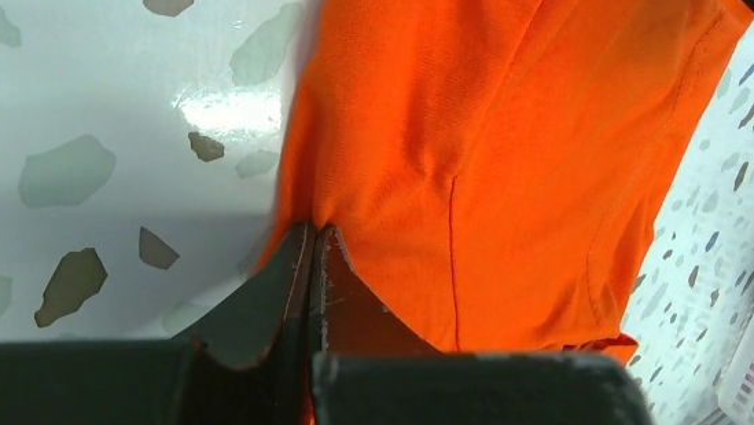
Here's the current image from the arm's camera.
How far is the orange cloth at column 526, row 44 from me, looking through this camera? A rough figure will do. Tell me briefly.
Answer:
16 cm from the camera.
Where is the orange cloth left-right relative to the gripper fingers, and how far? A rough figure will do. Tell me briefly.
Answer:
About 6 cm right.
